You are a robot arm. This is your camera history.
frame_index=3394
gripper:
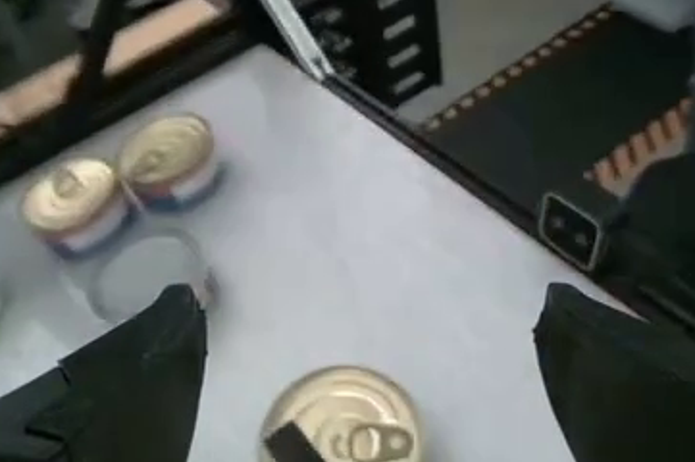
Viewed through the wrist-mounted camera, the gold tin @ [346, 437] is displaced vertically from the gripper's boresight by 6.9 in down.
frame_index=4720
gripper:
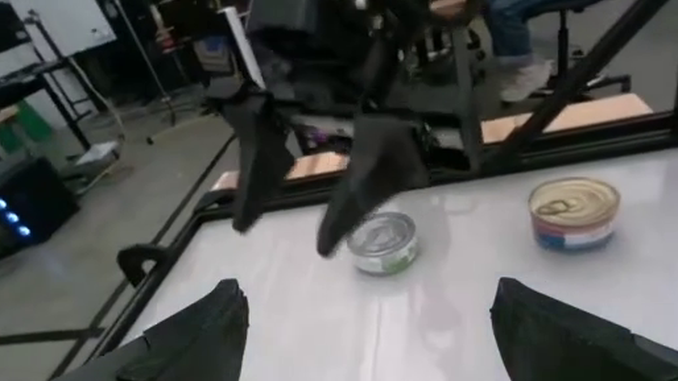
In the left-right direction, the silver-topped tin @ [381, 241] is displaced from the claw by 2.0 in to the right.
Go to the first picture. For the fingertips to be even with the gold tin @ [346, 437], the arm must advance 7.0 in.
